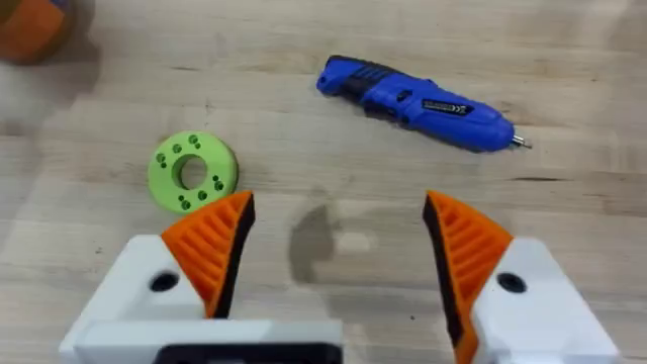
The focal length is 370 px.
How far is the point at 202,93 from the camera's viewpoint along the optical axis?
1.366 ft

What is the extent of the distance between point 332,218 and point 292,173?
6.5 cm

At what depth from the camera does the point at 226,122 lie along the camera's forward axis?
0.411 meters

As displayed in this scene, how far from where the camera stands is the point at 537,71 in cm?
41.5

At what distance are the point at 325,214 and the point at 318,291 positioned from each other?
8.0cm

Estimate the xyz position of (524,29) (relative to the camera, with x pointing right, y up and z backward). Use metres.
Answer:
(0.225, 0.169, -0.422)

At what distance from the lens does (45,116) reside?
0.415 m

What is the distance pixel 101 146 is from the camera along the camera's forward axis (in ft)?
1.342

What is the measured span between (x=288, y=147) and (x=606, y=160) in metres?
0.345

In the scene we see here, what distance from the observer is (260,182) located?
40.1cm

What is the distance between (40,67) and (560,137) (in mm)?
590

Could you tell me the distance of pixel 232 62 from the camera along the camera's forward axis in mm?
421

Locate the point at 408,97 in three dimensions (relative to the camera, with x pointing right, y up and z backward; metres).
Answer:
(0.081, 0.079, -0.367)

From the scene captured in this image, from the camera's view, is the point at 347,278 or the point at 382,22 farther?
the point at 382,22

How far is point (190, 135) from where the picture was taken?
1.272ft
